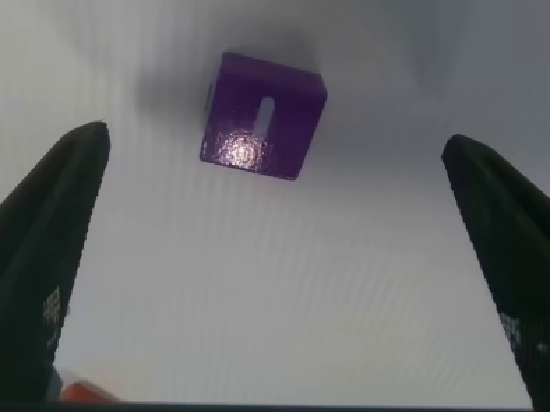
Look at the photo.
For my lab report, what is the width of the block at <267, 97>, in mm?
Approximately 30 millimetres
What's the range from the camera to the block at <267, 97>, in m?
Approximately 0.121 metres
